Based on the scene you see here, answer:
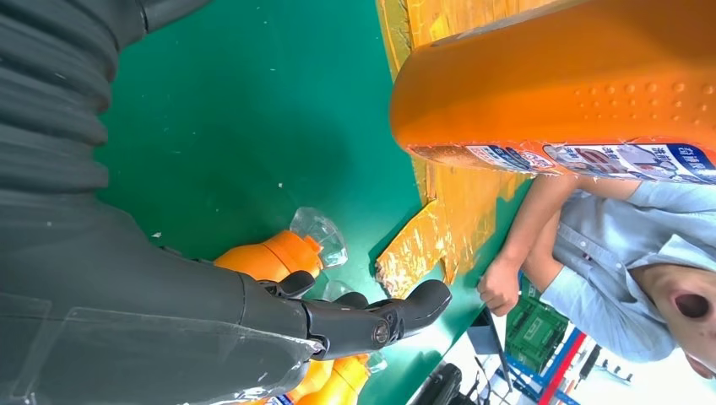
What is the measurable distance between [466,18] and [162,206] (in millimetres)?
356

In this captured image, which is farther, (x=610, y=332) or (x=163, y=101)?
(x=610, y=332)

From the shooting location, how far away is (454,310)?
70.0 centimetres

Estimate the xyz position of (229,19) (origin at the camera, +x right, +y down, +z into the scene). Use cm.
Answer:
(-8.2, -12.1, 23.2)

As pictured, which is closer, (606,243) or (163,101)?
(163,101)

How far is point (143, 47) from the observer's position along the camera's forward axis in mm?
207

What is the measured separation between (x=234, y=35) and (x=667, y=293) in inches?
29.38

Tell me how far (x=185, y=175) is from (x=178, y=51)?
0.263 feet

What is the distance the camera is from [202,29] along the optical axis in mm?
224

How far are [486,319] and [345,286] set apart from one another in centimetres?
54.3

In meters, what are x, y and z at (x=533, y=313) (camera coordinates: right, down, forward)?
(1.214, 0.737, 2.494)

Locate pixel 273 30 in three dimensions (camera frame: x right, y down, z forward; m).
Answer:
(-0.059, -0.124, 0.255)

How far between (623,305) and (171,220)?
2.572 ft

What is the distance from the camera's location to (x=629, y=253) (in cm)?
67.4

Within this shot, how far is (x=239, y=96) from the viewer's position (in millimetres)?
256

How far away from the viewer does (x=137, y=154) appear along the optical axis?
0.226 metres

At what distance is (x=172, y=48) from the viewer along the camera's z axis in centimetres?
21.7

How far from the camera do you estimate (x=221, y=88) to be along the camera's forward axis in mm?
246

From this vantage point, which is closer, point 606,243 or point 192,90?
point 192,90

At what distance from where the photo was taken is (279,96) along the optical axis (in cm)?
27.8
